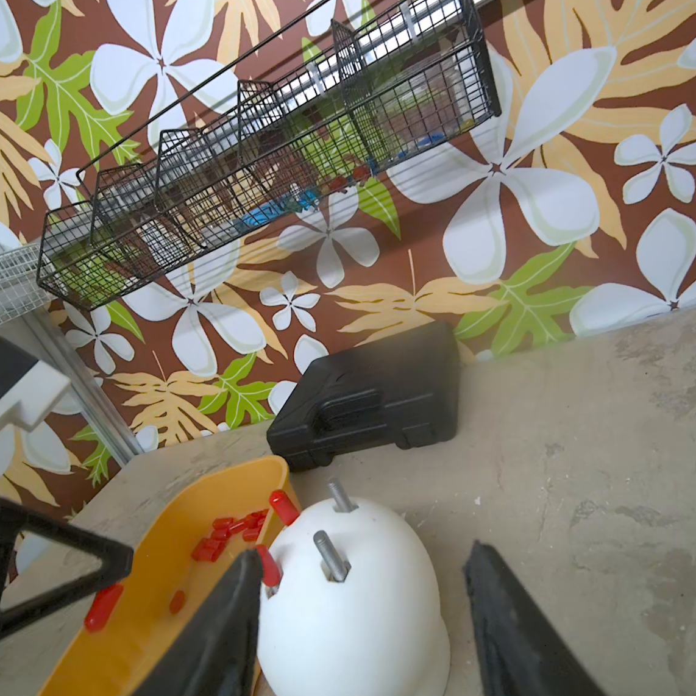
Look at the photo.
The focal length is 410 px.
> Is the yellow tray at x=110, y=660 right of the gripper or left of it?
left
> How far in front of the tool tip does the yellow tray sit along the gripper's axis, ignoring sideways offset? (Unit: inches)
about 5.3 inches
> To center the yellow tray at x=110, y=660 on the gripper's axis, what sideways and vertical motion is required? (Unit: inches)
left: 8.6 inches and down: 11.8 inches
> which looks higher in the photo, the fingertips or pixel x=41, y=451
pixel x=41, y=451
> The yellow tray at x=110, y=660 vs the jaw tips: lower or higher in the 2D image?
lower
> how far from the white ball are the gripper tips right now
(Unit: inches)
about 6.0 inches
